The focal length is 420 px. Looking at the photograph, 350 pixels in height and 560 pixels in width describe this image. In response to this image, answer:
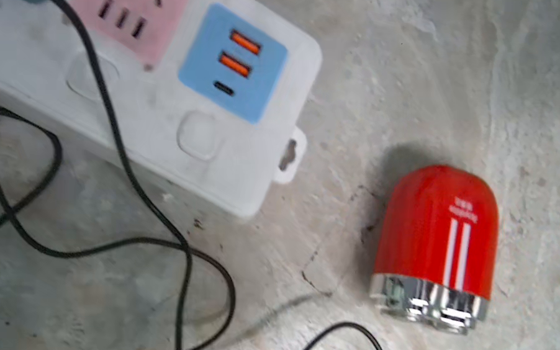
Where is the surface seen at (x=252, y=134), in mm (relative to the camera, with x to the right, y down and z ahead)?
(-11, -13, 171)

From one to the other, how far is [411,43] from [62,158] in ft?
0.588

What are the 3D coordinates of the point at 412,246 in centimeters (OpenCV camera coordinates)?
(5.8, 3.0, 17.9)

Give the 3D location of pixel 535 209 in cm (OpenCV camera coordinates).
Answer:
(14.5, 1.9, 23.4)

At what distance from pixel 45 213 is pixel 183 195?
57 mm

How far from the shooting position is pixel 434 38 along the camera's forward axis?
240 millimetres

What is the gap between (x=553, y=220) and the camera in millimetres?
235

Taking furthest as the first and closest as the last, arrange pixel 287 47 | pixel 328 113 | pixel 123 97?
pixel 328 113
pixel 287 47
pixel 123 97

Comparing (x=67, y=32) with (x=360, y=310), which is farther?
(x=360, y=310)

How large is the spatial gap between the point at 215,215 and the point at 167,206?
21 mm

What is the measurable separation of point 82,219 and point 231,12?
0.099 m

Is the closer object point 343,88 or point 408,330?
point 408,330

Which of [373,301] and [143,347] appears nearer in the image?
[143,347]

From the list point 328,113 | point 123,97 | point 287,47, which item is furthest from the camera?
point 328,113

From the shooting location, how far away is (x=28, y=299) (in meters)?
0.163

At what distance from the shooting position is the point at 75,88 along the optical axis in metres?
0.159

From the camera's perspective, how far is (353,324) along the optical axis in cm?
19.2

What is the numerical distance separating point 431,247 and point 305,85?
0.084m

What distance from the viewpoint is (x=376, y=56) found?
0.751 ft

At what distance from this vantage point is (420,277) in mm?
174

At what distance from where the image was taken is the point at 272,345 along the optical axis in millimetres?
180

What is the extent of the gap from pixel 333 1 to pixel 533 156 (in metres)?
0.138

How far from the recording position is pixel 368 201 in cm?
21.0
